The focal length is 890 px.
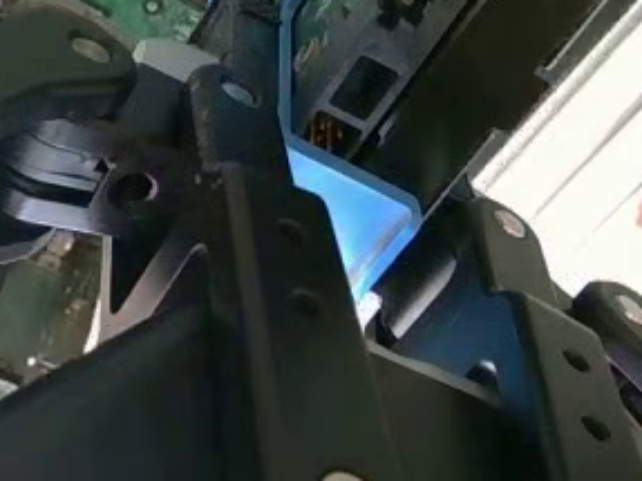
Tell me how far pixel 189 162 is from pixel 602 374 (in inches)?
2.06

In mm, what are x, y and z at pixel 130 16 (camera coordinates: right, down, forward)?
(-102, -120, 464)

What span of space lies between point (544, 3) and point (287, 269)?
0.054 metres

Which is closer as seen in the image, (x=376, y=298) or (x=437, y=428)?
(x=437, y=428)

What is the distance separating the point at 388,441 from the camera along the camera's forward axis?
7.4 cm

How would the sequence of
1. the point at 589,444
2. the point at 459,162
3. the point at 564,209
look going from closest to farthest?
the point at 589,444
the point at 459,162
the point at 564,209

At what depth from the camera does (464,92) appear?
12.2cm

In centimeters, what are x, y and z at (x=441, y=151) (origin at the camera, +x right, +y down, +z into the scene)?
(1.7, -1.3, 12.7)

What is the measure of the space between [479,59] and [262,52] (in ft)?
0.116

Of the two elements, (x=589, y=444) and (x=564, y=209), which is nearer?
(x=589, y=444)

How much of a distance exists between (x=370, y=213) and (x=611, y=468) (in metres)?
0.051

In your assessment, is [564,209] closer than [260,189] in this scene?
No

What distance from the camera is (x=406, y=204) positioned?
0.127 m

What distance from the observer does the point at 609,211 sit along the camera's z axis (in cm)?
57.9

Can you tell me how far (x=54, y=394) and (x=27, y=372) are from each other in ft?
1.355

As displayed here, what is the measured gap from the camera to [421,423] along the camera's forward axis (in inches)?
3.46

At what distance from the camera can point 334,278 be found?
8.8cm

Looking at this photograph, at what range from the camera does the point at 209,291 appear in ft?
0.284

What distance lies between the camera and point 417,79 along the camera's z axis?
0.406 feet

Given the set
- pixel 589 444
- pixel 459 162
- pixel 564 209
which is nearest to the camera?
pixel 589 444

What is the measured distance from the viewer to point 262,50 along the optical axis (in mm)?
136

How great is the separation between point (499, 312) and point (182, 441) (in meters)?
0.048

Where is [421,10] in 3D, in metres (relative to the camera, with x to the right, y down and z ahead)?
(0.014, -0.032, 0.120)
